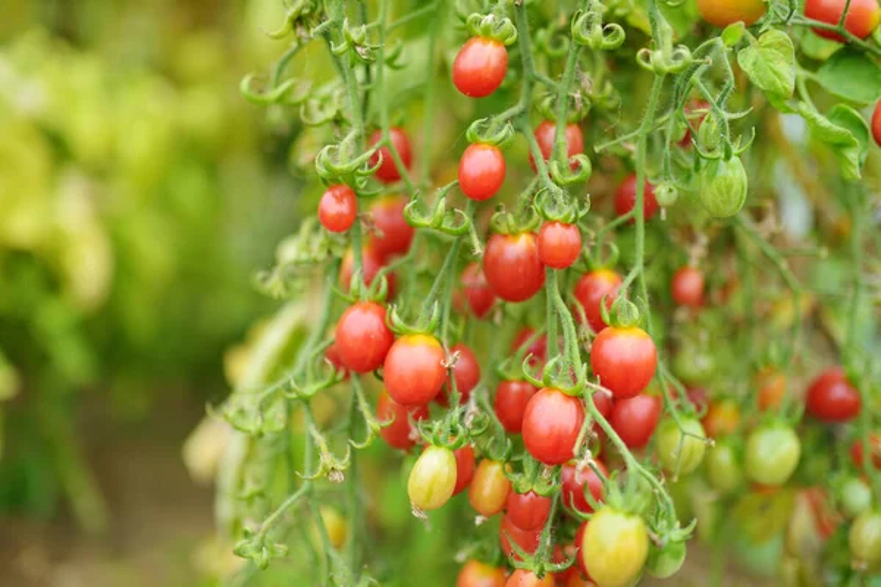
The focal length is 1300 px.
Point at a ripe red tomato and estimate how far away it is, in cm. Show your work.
Pixel: (552, 426)
Opposite edges: (548, 464), (557, 389)
Size in the image = √((557 − 548)² + (464 − 389)²) = 76 px
True size ≈ 3.0 cm
Distance = focal length × true size ÷ size in the image = 1300 × 3.0 ÷ 76 = 51.3 cm
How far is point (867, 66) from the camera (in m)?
0.582
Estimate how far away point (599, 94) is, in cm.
58.6
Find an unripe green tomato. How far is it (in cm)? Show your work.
Pixel: (432, 479)
Opposite edges: (422, 509), (442, 446)
Size in the image = √((442 − 422)² + (509 − 446)²) = 66 px
True size ≈ 2.7 cm
Distance = focal length × true size ÷ size in the image = 1300 × 2.7 ÷ 66 = 53.2 cm
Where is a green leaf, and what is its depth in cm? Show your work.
Pixel: (834, 141)
Opposite edges: (802, 103), (859, 176)
Size in the image = √((859 − 802)² + (176 − 103)²) = 93 px
True size ≈ 4.0 cm
Distance = focal length × true size ÷ size in the image = 1300 × 4.0 ÷ 93 = 55.9 cm
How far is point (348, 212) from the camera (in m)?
0.568
